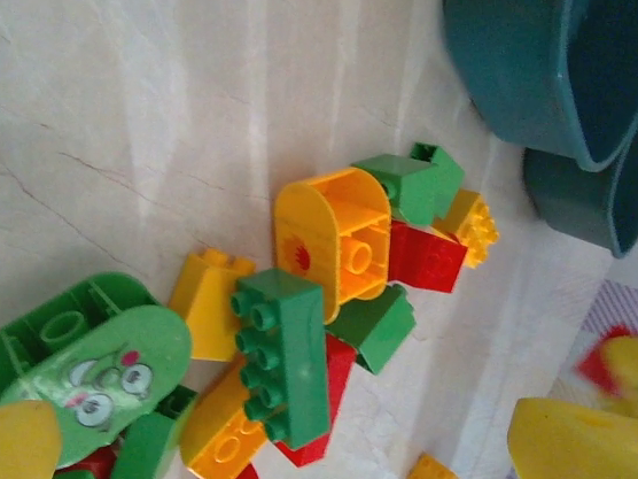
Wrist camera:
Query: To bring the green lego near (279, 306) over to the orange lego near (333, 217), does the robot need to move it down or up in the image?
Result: up
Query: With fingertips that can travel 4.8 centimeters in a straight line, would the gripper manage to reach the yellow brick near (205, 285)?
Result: nope
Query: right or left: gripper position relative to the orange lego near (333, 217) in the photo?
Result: left
